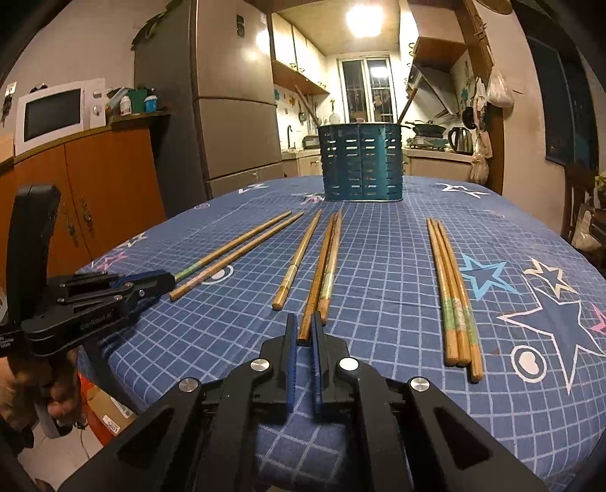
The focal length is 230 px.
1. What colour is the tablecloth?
Mostly blue.
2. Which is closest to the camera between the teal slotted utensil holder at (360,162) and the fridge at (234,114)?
the teal slotted utensil holder
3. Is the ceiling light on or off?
The ceiling light is on.
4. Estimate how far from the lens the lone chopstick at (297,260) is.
8.2 inches
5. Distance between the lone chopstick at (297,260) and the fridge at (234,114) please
37.6 inches
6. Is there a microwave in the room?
Yes, on the left.
